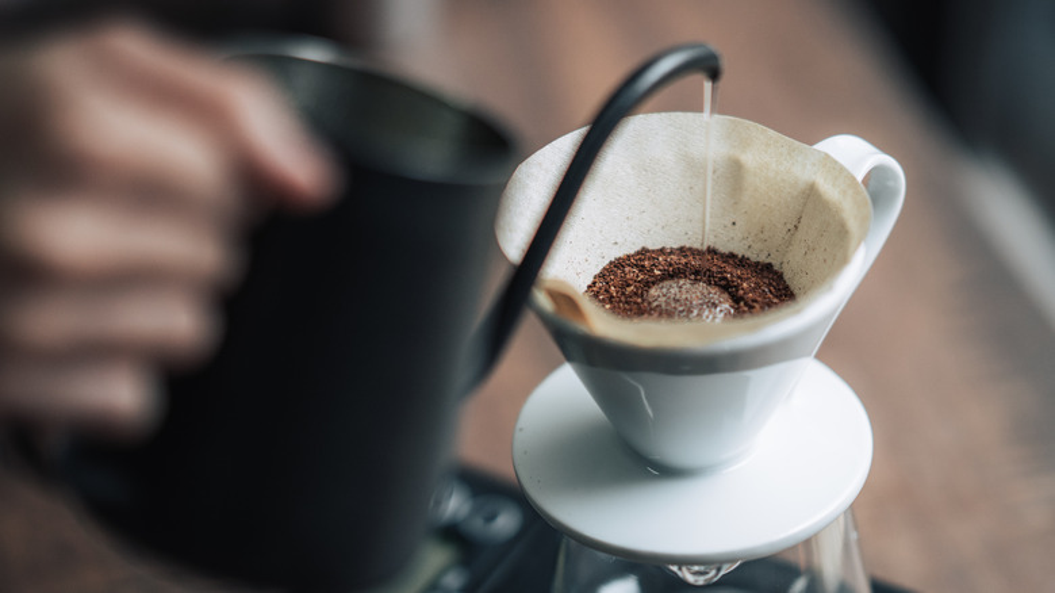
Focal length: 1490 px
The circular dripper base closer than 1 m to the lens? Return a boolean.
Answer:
True
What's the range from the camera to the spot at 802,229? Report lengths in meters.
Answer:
Approx. 0.448 m
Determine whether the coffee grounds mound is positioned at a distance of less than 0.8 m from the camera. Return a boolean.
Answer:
True
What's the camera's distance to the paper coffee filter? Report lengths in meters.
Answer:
Approx. 0.470 m
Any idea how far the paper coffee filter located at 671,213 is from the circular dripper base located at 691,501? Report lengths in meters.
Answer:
Approx. 0.091 m
